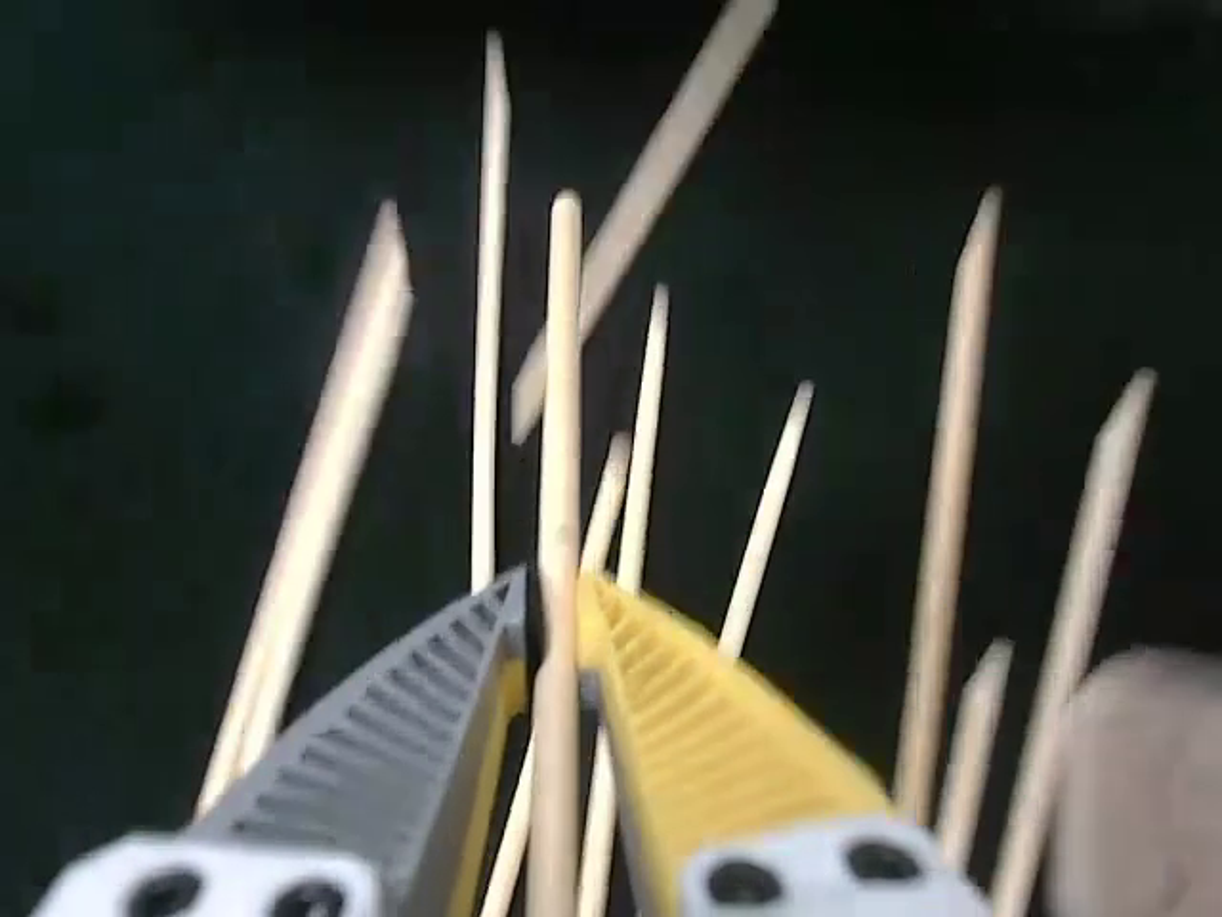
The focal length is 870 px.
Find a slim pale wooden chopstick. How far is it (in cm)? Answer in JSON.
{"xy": [379, 310], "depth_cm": 24.5}
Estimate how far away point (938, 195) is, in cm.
26.0
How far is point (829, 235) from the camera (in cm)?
25.5
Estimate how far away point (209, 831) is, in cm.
7.8
